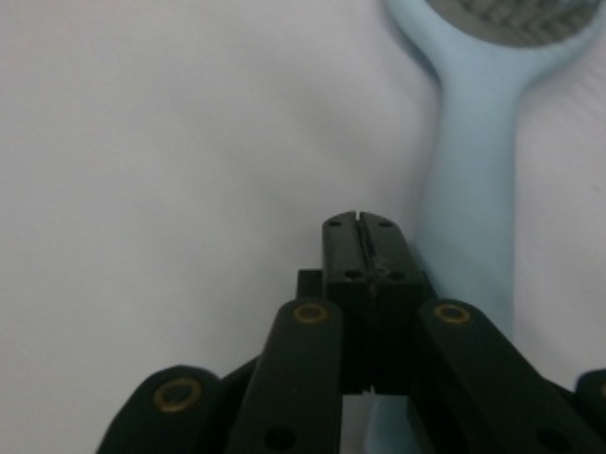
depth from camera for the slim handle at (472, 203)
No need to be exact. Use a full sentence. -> Relative to the camera, the slim handle at (472, 203) sits at a depth of 90 millimetres.
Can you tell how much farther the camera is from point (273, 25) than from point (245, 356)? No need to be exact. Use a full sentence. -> The difference in camera distance, point (273, 25) minus point (245, 356), is 29 millimetres.
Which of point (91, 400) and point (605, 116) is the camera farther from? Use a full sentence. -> Checking point (91, 400) against point (605, 116), the farther from the camera turns out to be point (605, 116).
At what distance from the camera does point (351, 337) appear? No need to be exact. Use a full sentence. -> From the viewpoint of this photo, point (351, 337) is 74 millimetres away.
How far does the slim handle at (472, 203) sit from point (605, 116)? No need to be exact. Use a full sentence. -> The Euclidean distance from point (605, 116) to the slim handle at (472, 203) measures 80 millimetres.
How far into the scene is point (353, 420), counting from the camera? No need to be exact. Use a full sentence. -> The range from the camera to point (353, 420) is 89 millimetres.
